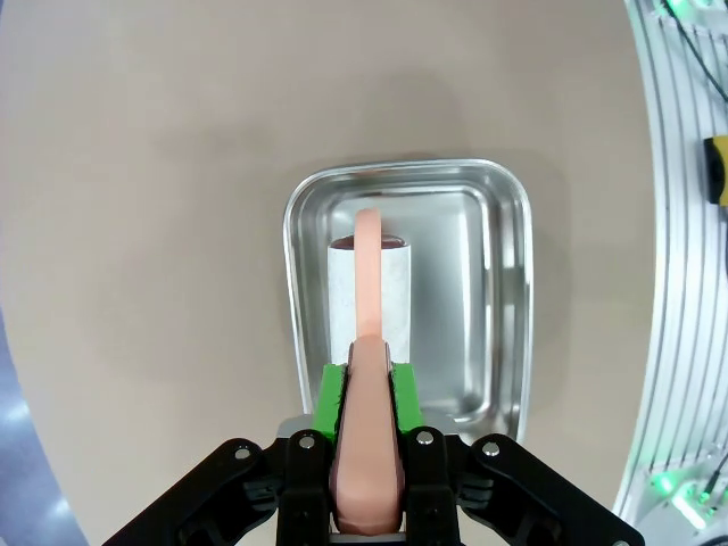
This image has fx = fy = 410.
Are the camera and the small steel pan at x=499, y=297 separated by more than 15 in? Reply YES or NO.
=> NO
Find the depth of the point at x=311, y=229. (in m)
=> 0.244 m
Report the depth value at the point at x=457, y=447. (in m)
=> 0.105 m
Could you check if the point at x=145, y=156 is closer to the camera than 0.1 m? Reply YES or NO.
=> NO
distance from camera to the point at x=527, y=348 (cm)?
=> 20.9 cm
